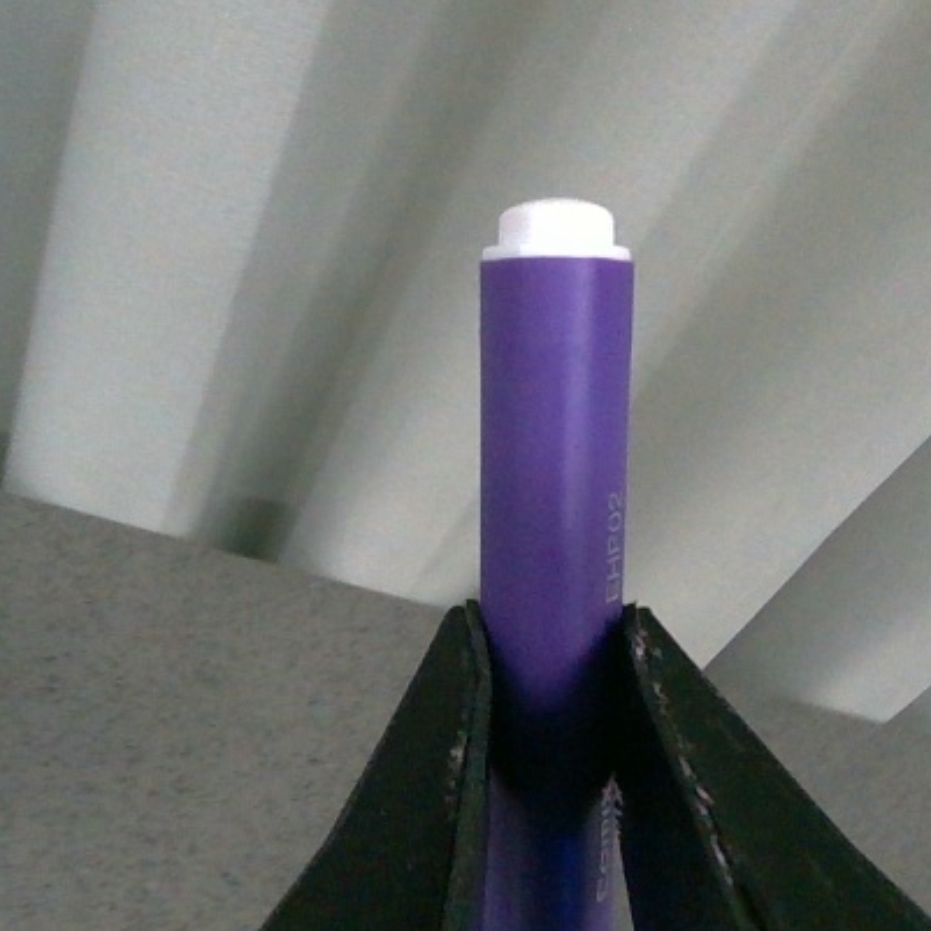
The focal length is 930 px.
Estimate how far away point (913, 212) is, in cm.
35.6
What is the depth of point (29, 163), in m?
0.339
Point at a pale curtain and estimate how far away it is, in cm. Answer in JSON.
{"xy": [182, 159], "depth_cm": 31.6}
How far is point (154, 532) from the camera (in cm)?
43.2
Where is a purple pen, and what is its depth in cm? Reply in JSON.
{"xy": [556, 439], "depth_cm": 8.8}
